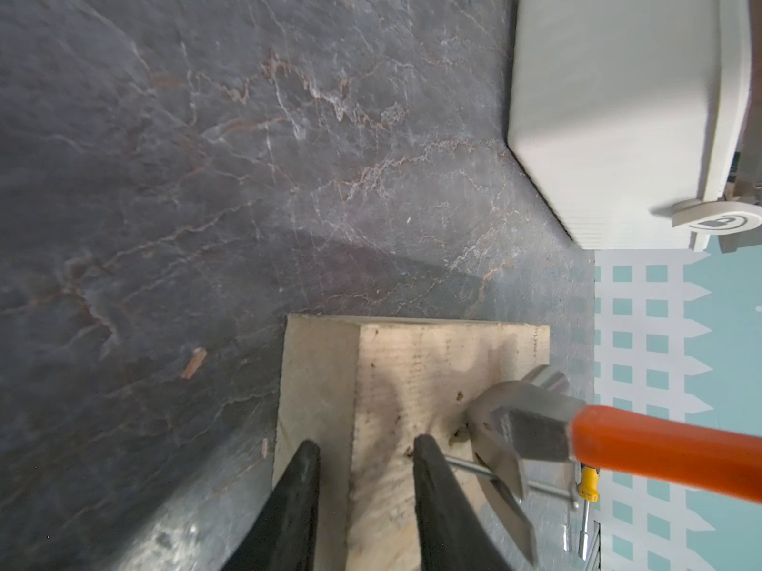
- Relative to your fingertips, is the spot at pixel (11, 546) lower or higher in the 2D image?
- In the 2D image, the spot at pixel (11, 546) appears lower than the fingertips.
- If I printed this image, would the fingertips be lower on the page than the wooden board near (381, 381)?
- Yes.
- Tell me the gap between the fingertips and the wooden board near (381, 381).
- I'd put it at 21mm.
